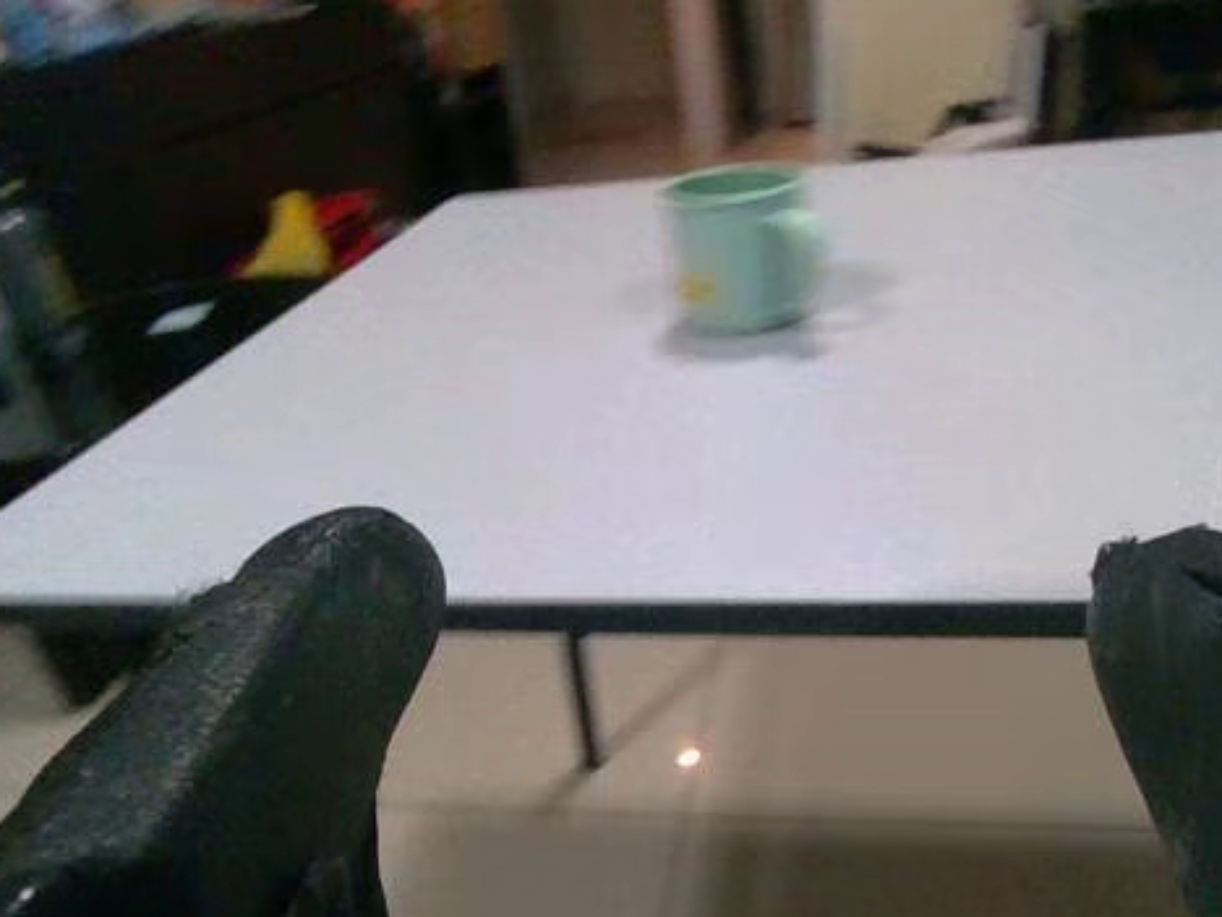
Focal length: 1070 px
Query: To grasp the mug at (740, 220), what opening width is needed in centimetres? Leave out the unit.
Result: 7.6
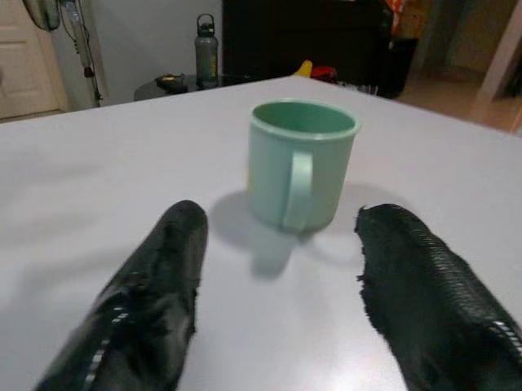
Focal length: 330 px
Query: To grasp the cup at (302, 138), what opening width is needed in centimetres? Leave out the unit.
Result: 7.0
